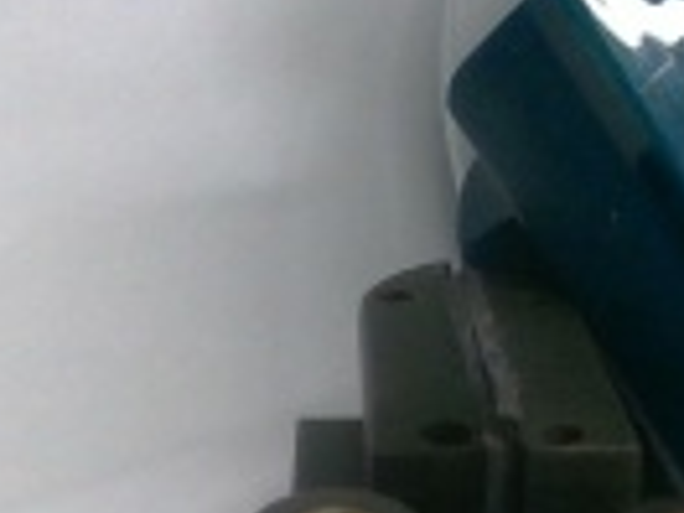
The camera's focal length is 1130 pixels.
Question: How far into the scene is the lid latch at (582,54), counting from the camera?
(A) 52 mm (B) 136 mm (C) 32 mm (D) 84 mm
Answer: D

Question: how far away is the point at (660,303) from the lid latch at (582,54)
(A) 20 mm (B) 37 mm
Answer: A

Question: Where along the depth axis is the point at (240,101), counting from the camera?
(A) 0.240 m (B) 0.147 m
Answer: B

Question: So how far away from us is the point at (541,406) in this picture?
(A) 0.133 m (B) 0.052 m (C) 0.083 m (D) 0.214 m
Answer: C

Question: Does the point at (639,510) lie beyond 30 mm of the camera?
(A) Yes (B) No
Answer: A

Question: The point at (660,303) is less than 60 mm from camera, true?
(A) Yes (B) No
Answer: B

